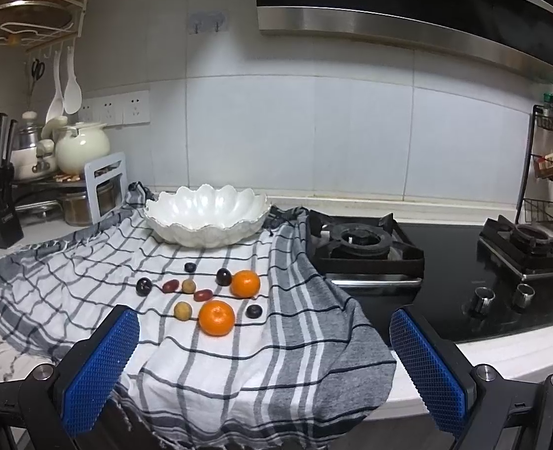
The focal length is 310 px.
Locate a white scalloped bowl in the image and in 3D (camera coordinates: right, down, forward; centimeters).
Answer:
(206, 214), at (-17.4, -2.6, 74.9)

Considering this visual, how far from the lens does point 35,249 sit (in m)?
0.510

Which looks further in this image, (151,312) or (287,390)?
(151,312)

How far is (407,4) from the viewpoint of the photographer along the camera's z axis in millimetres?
492

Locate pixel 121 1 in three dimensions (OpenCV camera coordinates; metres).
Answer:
(-0.435, -0.630, 0.611)

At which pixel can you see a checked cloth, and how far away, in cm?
(210, 364), 32.7 cm

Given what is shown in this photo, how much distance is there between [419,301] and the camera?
17.51 inches

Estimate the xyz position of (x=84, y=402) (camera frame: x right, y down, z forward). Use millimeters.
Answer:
(-56, 53, 66)

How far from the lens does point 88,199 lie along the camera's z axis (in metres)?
0.624

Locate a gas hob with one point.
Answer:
(449, 265)

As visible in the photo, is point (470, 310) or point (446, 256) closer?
point (470, 310)

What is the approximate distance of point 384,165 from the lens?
764mm

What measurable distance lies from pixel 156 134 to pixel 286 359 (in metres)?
0.679

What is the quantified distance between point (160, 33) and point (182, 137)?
302mm

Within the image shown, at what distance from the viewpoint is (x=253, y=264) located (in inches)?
21.38

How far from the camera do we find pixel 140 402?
0.914ft

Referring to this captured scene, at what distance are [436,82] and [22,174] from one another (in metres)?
1.143

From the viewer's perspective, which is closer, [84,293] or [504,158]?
[84,293]

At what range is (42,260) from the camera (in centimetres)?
49.6

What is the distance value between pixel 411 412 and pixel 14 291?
634 millimetres
